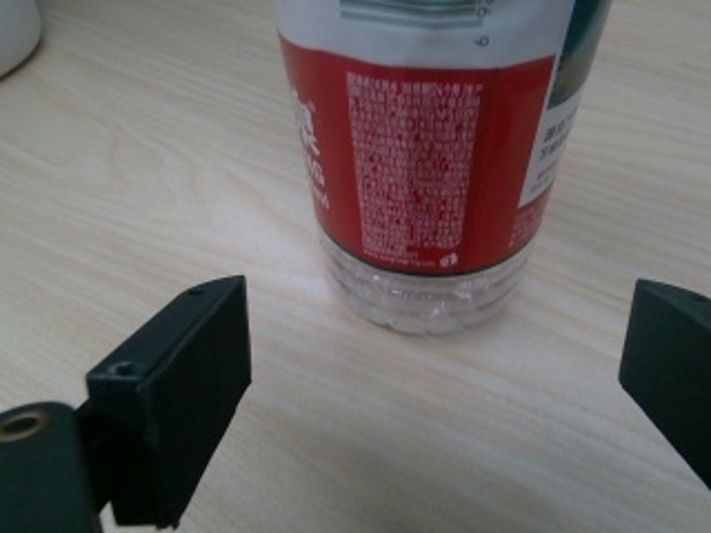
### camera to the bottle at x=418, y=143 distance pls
8.7 cm.

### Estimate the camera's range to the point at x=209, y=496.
12.3 cm.

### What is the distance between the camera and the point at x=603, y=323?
14.7 cm.

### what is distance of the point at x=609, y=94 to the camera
21.6 cm.

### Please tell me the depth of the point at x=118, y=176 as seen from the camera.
19.2 cm.

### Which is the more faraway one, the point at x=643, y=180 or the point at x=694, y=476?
The point at x=643, y=180.

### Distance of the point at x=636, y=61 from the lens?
23.0 cm.

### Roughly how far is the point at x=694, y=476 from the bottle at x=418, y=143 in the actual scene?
11.4 cm.

